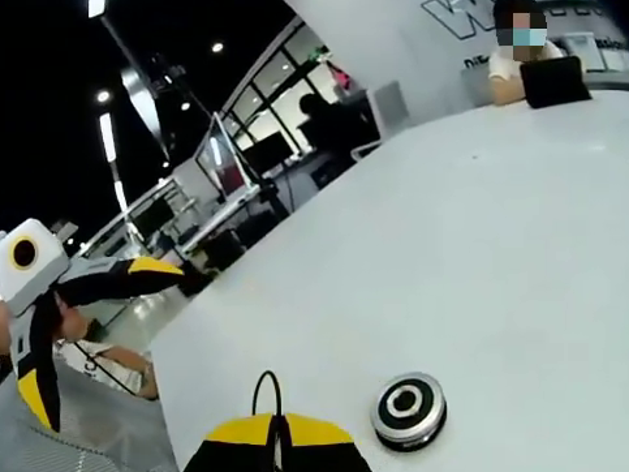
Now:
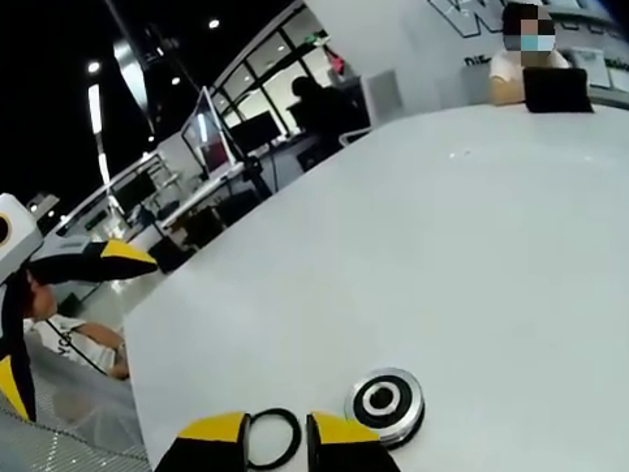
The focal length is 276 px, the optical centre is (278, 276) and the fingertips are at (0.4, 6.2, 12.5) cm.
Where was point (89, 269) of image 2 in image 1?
[116, 287]
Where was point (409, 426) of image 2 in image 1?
[432, 426]
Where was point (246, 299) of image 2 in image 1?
[271, 314]
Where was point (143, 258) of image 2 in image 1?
[173, 271]
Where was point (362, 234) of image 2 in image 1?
[379, 246]
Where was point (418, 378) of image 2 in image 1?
[439, 381]
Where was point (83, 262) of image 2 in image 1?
[111, 280]
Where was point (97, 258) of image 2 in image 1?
[124, 275]
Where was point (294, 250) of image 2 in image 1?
[315, 266]
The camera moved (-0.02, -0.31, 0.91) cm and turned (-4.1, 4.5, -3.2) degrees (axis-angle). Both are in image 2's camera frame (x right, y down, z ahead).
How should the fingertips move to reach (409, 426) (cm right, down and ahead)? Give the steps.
In image 1: (432, 426)
Lens distortion: too large to triangulate
Depth by eye ≈ 10.9 cm
Right of the camera ≈ 6.3 cm
Down from the camera ≈ 7.2 cm
Offset = (right, down, depth) - fingertips = (6.3, 7.2, 10.9) - (0.4, 6.2, 12.5) = (5.9, 1.0, -1.6) cm
Is that point where the fingertips would close? no
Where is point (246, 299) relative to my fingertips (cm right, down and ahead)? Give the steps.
In image 1: (271, 314)
Lens distortion: small
Without the rotation = (271, 314) rotated by (4.1, -4.5, 3.2) degrees = (248, 293)
Disparity in y = 293 - 299 = -6 px, too small to triangulate
Depth by eye ≈ 32.7 cm
Right of the camera = (x - centre x) · depth / focal length = (246 - 278) · 32.7 / 276 = -3.8 cm
Down from the camera = (y - centre y) · depth / focal length = (299 - 276) · 32.7 / 276 = 2.7 cm
Offset = (right, down, depth) - fingertips = (-3.8, 2.7, 32.7) - (0.4, 6.2, 12.5) = (-4.2, -3.5, 20.2) cm
Is that point where the fingertips would close? no
